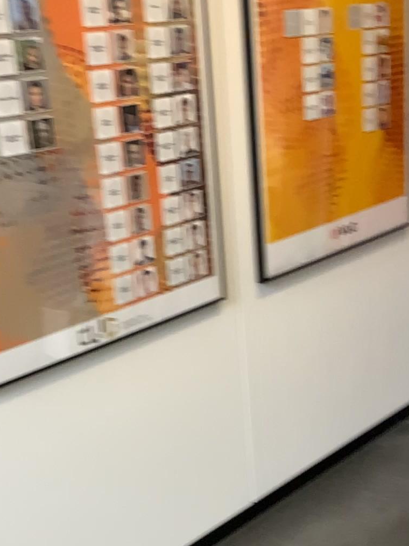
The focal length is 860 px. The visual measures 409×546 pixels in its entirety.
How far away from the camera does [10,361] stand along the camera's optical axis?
2.12m

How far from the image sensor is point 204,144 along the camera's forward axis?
2.56 meters

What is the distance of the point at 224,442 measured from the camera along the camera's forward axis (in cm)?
281

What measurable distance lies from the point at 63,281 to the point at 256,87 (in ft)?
3.03

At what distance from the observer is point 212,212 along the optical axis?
2.63 meters

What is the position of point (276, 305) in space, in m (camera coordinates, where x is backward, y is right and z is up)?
(-2.95, 0.24, -0.11)

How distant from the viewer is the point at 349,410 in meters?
3.38

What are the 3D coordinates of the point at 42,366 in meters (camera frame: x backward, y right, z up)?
(-2.20, -0.42, -0.24)

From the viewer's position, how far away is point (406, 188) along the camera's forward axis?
137 inches

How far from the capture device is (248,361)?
113 inches

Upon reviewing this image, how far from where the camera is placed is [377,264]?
3395 mm

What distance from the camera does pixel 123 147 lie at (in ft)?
7.57

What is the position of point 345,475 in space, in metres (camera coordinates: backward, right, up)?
(-3.25, 0.53, -0.76)
